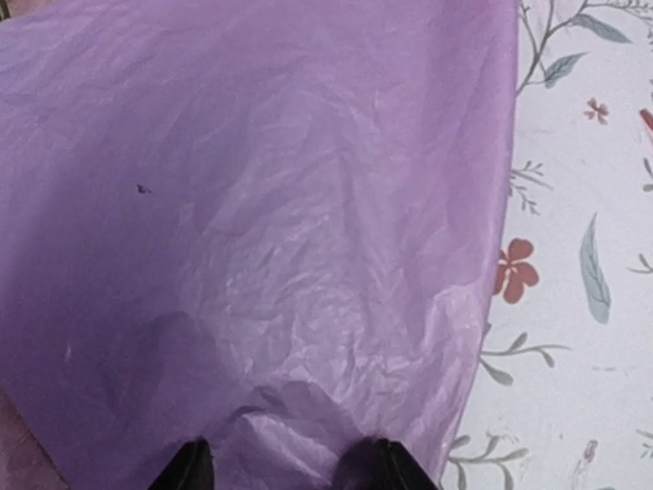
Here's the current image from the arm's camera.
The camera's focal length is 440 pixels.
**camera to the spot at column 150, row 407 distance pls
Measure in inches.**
3.7

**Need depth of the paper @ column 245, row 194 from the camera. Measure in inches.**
4.3

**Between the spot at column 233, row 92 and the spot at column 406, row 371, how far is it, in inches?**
3.5

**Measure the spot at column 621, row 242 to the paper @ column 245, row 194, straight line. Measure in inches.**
4.4

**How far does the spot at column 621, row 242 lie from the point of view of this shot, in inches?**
4.5

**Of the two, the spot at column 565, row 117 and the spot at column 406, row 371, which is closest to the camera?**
spot at column 406, row 371

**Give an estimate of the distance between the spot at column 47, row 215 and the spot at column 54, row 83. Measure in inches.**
1.8

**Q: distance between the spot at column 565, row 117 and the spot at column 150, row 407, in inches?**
5.8

